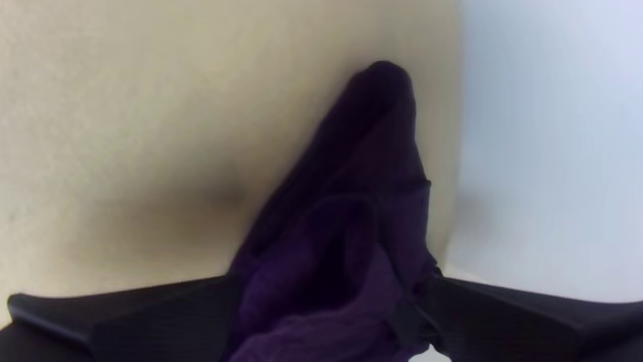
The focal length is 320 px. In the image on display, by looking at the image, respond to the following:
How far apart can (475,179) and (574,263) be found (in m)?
0.435

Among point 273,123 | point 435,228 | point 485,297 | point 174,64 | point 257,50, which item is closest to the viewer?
point 485,297

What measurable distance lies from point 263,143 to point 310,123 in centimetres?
3.1

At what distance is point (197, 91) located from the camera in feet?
0.322

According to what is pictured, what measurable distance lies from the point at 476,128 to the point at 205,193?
66.5 cm

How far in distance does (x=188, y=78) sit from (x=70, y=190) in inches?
2.04

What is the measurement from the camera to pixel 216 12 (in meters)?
0.091

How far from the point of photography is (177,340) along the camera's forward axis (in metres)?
0.063

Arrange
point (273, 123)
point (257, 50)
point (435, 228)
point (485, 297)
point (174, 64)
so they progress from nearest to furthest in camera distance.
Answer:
point (485, 297) → point (174, 64) → point (257, 50) → point (273, 123) → point (435, 228)

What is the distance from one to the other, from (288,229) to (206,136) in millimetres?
58

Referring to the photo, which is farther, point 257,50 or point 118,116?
point 257,50

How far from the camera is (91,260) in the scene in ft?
0.268

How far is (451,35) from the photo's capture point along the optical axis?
0.892 feet

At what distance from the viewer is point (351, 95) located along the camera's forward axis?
0.532 feet

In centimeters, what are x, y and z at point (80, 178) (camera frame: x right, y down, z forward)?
(-7.1, -0.2, 7.3)

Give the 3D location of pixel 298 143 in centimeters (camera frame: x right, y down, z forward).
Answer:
(-1.1, -1.8, 14.9)

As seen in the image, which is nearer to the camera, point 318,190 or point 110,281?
point 110,281

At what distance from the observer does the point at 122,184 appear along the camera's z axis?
0.283 feet

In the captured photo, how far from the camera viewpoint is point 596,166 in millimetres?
458

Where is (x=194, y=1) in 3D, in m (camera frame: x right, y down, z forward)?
(-0.041, -0.058, 0.083)

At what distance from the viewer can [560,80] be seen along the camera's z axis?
410mm

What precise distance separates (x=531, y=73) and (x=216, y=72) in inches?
21.84

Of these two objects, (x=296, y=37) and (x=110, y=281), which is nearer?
(x=110, y=281)
